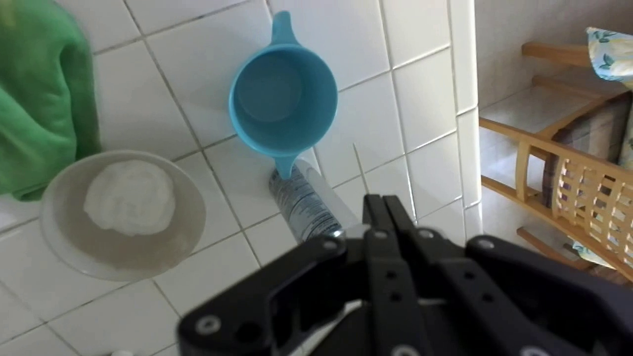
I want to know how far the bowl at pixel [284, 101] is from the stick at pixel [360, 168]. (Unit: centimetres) 13.1 cm.
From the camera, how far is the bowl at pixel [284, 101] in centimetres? 37.0 cm.
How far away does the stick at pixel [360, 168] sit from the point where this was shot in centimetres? 44.2 cm.
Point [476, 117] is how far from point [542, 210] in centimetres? 122.3 cm.
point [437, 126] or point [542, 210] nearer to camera Point [437, 126].
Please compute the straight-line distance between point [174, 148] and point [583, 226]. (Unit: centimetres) 143.6 cm.
